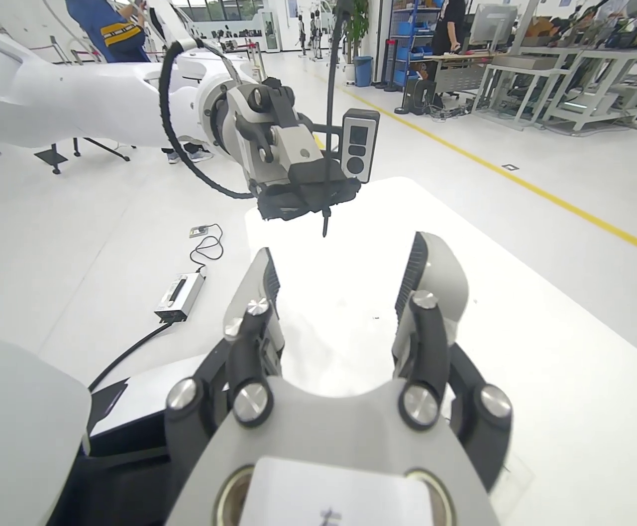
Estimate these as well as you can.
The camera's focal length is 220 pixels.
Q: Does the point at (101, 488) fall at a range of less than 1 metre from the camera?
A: yes
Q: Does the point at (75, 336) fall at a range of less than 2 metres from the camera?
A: yes
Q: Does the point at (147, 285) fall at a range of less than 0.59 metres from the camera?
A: no
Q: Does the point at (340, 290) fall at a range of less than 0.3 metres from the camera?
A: no
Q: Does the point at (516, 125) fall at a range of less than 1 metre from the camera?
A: no
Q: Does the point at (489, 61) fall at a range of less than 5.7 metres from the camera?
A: yes
